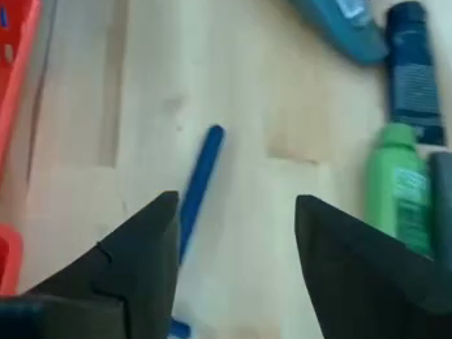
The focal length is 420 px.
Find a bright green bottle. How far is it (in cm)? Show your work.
Location: (397, 200)
Edge pixels: (368, 191), (429, 189)
Span in the image = √((429 - 368)² + (191 - 189)²) = 61 px
True span ≈ 3.4 cm
Distance from the camera = focal length × true span / span in the image = 420 × 3.4 / 61 = 23.4 cm
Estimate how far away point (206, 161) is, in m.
0.234
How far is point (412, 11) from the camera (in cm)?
30.2
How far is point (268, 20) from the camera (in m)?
0.299
